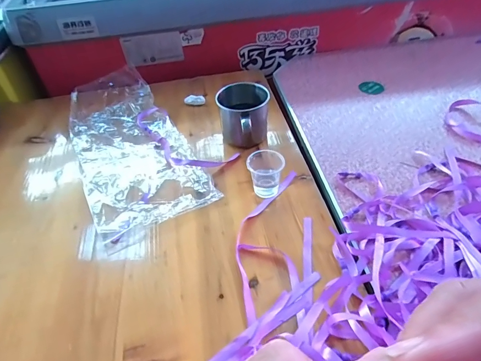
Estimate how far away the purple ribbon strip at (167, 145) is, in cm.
57.2
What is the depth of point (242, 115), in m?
0.507
